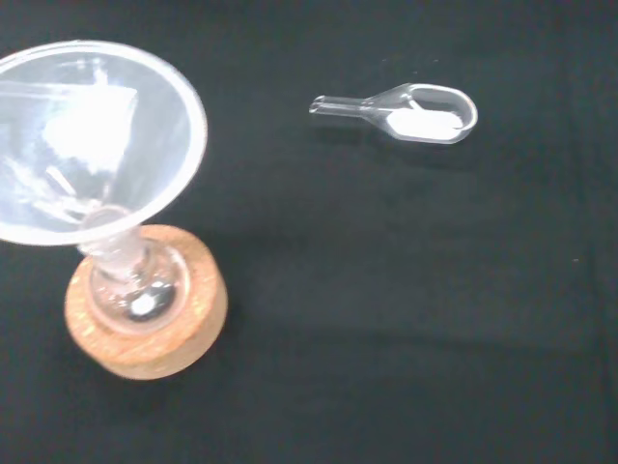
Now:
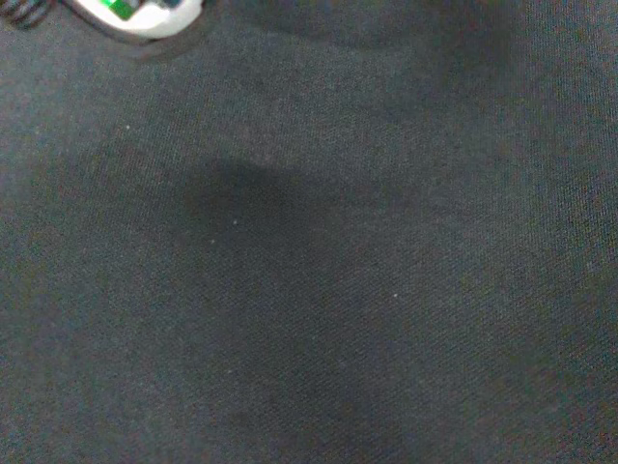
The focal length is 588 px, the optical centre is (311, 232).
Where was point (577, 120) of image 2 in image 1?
[556, 195]
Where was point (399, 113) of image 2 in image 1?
[480, 195]
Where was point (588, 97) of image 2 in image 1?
[561, 185]
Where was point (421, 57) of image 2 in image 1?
[487, 171]
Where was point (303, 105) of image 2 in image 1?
[439, 194]
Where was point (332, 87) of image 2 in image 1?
[450, 186]
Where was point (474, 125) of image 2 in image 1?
[512, 199]
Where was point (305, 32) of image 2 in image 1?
[436, 163]
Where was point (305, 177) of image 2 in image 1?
[444, 223]
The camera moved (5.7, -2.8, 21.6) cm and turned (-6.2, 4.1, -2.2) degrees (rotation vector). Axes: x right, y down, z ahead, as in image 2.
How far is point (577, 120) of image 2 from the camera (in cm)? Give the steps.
Match in image 1: (556, 195)
Lens distortion: small
Without the rotation = (556, 195) rotated by (6.2, -4.1, 2.2) degrees = (513, 141)
Shift in x = 513 - 577 = -64 px
Pixels from centre = 513 - 311 = 202 px
Depth = (focal length · move right - pixels from centre · move ahead) / shift = (588 · 5.7 - 202 · 21.6) / (-64) = (3351.6 - 4363.2) / (-64) = -1011.6 / (-64) = 15.8 cm
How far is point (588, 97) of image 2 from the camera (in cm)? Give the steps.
Match in image 1: (561, 185)
Lens distortion: small
Without the rotation = (561, 185) rotated by (6.2, -4.1, 2.2) degrees = (518, 131)
Shift in x = 518 - 588 = -70 px
Pixels from centre = 518 - 311 = 207 px
Depth = (focal length · move right - pixels from centre · move ahead) / shift = (588 · 5.7 - 207 · 21.6) / (-70) = (3351.6 - 4471.2) / (-70) = -1119.6 / (-70) = 16.0 cm
